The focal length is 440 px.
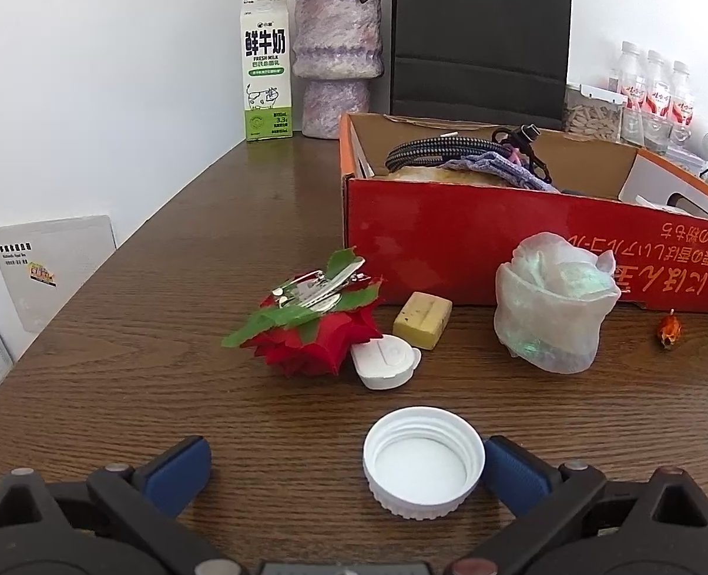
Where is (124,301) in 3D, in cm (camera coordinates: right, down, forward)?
(-14.3, 0.6, 24.8)

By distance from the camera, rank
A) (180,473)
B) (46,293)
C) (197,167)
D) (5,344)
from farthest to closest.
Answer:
(5,344), (46,293), (197,167), (180,473)

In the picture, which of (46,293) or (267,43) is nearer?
(267,43)

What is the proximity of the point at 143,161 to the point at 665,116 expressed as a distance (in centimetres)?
98.2

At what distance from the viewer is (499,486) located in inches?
4.80

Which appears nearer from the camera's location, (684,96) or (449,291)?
(449,291)

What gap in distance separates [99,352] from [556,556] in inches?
8.93

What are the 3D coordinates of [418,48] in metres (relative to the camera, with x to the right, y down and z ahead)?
(0.091, -0.342, 0.554)

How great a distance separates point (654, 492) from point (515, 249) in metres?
0.149

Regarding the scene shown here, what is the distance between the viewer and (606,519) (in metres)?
0.078

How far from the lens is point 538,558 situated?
6.1cm

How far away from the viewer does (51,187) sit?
792 mm

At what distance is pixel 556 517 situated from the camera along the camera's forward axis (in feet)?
0.231

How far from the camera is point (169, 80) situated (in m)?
0.687

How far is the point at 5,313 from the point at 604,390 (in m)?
1.385

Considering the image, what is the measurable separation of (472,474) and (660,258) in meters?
0.190

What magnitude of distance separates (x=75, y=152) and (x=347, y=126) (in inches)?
28.81

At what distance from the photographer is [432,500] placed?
0.124 m

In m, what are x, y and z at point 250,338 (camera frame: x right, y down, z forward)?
(-0.043, 0.021, 0.179)

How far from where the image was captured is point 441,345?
21.2cm

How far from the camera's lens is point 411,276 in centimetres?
22.8

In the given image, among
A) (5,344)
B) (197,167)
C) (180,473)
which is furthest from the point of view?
(5,344)

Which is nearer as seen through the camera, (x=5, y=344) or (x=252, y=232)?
(x=252, y=232)
